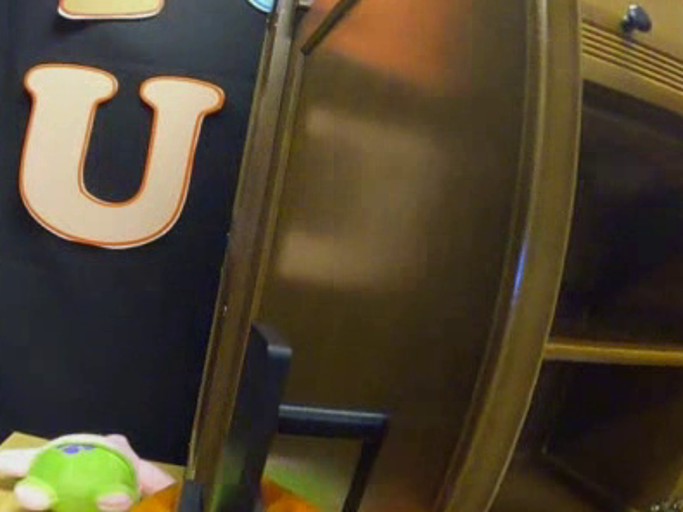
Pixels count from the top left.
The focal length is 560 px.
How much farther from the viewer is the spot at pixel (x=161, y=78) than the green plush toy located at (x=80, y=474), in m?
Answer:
By about 0.268 m.
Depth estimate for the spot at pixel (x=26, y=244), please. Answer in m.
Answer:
The spot at pixel (x=26, y=244) sits about 0.776 m away.
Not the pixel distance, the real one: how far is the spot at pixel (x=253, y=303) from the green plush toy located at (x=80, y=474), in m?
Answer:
Best guess: 0.361 m.
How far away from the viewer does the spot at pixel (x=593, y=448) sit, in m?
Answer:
0.702 m.
